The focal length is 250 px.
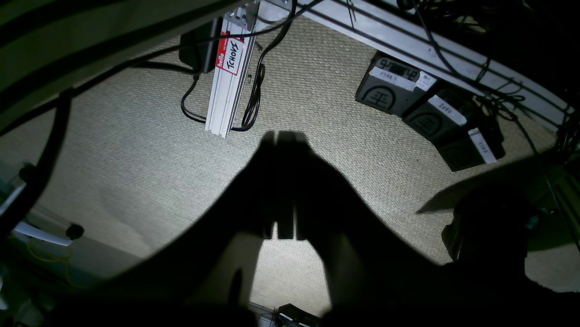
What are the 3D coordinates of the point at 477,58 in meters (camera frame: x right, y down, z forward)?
(0.275, -0.155, 0.363)

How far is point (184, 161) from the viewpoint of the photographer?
0.86m

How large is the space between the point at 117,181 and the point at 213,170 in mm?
443

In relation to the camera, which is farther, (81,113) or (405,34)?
(81,113)

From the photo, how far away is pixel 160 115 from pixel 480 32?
0.79 meters

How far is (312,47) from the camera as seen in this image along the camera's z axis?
552 mm

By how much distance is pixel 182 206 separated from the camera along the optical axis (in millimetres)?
1009

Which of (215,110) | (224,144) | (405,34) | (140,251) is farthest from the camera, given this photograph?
(140,251)

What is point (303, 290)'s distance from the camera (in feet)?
3.66

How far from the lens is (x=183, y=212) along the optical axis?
102.8cm

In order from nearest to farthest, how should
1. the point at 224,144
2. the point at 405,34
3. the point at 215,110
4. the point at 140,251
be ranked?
the point at 405,34
the point at 215,110
the point at 224,144
the point at 140,251

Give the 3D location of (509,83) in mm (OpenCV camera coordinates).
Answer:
(330, -122, 372)

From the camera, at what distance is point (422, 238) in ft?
2.77

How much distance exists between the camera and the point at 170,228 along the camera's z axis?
3.659 ft

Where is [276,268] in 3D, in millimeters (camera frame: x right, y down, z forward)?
(-65, 437, 1044)

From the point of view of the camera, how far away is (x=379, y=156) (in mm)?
689

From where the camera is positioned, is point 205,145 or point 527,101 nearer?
point 527,101

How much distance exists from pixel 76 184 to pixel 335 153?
3.579 ft

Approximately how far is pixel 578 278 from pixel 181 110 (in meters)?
1.32

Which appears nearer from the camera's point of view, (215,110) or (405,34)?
(405,34)

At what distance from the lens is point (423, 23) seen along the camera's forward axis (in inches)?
13.80

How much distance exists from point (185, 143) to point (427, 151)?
2.364ft

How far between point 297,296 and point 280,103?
3.043ft
